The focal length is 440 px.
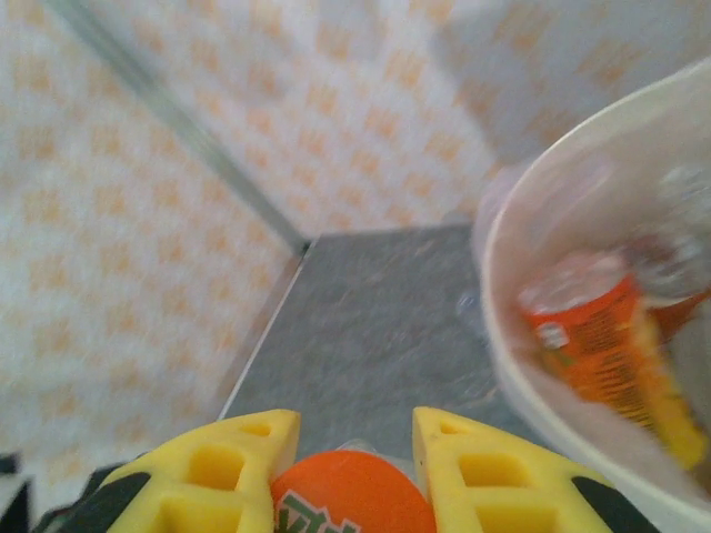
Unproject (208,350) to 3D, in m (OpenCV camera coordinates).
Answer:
(-0.287, 0.165, 0.820)

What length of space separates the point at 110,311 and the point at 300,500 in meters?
0.730

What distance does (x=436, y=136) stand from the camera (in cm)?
59.7

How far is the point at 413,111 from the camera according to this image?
57.7cm

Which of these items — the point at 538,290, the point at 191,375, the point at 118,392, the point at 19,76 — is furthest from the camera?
the point at 191,375

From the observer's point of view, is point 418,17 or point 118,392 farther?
point 118,392

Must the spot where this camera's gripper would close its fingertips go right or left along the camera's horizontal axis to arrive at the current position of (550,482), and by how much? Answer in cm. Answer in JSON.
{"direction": "right", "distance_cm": 2.8}

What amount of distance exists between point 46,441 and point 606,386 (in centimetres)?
72.5

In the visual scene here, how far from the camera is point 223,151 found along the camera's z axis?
2.673 ft

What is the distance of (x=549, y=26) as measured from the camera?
42.7 centimetres

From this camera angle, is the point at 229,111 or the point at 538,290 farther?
the point at 229,111

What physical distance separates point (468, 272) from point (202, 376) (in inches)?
20.60

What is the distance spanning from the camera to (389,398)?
59.5 cm

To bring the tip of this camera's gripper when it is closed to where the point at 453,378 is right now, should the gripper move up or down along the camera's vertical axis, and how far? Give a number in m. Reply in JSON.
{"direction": "down", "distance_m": 0.114}

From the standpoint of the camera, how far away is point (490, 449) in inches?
2.80

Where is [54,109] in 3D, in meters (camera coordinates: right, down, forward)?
(-0.447, -0.225, 0.630)

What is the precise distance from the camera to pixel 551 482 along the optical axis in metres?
0.064

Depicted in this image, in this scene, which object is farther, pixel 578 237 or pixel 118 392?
pixel 118 392

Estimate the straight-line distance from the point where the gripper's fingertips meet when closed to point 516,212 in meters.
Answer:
0.223

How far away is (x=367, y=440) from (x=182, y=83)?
62.6 centimetres

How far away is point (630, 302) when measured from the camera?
22.5cm

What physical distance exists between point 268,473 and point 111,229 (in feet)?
2.420

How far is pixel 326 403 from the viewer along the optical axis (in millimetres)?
648

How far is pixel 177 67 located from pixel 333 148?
11.01 inches

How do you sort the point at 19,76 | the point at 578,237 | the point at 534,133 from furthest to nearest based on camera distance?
the point at 19,76 → the point at 534,133 → the point at 578,237

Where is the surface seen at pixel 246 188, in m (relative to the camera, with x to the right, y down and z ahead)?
(-0.227, -0.149, 0.864)

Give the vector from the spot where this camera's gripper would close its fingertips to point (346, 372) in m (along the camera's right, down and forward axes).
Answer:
(-0.022, 0.132, 0.570)
